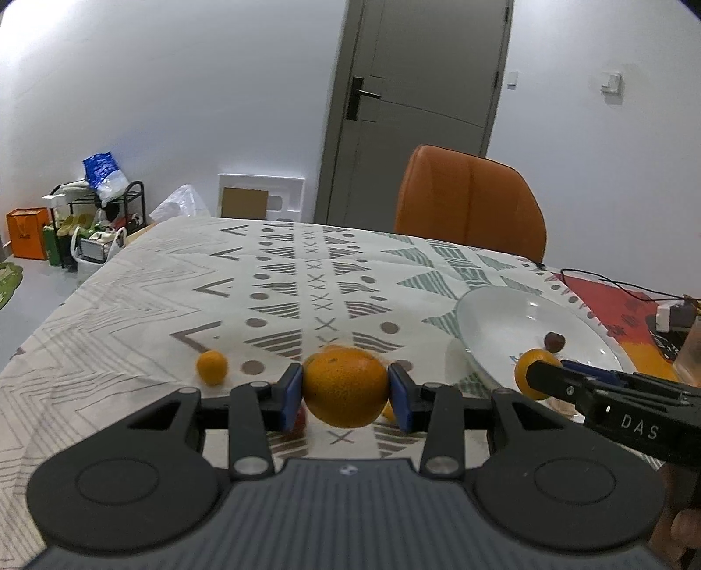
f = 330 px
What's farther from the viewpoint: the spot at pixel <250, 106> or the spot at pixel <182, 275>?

spot at pixel <250, 106>

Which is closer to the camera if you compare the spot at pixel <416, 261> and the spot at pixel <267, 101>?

spot at pixel <416, 261>

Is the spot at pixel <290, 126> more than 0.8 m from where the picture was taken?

yes

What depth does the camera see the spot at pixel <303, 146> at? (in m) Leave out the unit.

1.54

